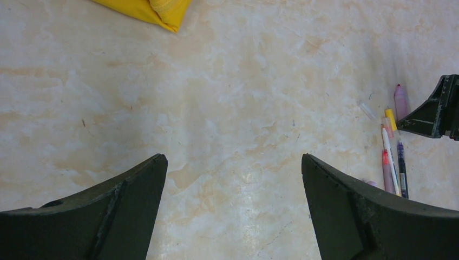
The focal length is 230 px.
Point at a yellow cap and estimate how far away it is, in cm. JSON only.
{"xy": [389, 114], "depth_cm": 44.0}
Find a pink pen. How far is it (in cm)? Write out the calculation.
Pixel: (400, 94)
Opposite edges: (399, 84), (402, 118)
Size in the image = √((402 - 399)² + (118 - 84)²) = 34 px
Physical size ≈ 7.0 cm
Distance from the camera = focal length × physical size / size in the image = 230 × 7.0 / 34 = 47.4 cm
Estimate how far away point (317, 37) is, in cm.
41.8
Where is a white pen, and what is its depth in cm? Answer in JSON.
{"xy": [385, 131], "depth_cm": 43.3}
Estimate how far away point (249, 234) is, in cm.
32.2
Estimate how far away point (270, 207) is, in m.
0.338
